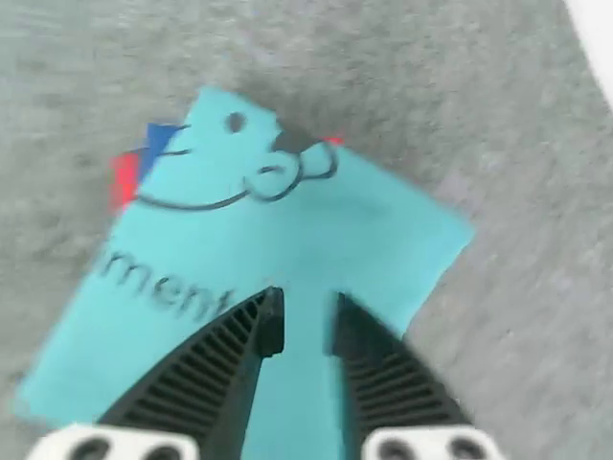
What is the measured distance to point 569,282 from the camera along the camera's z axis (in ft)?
1.054

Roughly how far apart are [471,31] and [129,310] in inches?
12.14

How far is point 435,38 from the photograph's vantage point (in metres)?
0.322

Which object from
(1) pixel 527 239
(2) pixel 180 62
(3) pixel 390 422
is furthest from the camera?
(1) pixel 527 239

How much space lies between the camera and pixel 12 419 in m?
0.241

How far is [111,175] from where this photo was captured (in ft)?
0.876

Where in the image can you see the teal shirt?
(364, 221)

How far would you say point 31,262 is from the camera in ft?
0.831

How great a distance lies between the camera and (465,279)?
30.6cm

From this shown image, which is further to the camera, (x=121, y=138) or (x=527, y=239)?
(x=527, y=239)

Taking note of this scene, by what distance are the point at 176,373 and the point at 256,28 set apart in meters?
0.265

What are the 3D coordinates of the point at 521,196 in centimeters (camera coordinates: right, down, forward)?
(15.2, -2.5, 32.1)

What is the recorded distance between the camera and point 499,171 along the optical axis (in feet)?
1.050

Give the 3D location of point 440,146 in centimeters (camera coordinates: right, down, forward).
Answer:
(9.0, -6.1, 31.3)

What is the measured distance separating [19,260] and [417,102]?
0.277 metres

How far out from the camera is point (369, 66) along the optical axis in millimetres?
310

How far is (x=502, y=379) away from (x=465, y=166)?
0.152 metres

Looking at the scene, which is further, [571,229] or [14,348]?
[571,229]
